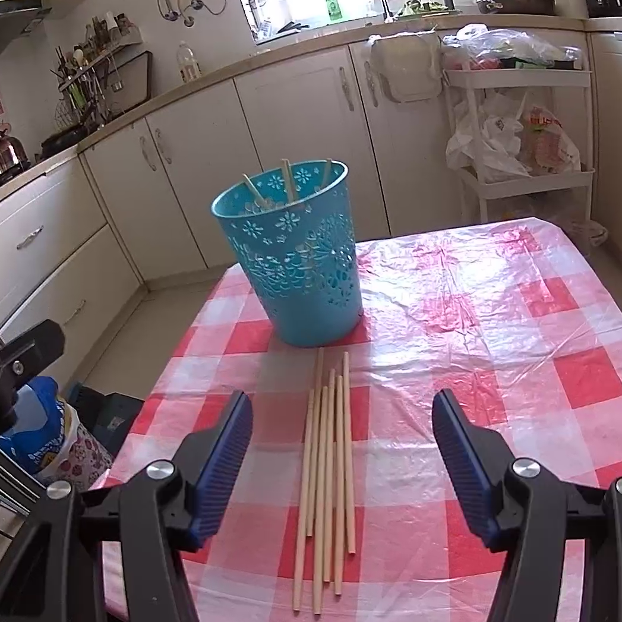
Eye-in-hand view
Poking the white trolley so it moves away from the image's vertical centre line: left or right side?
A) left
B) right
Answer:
A
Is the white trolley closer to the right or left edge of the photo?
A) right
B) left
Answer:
A
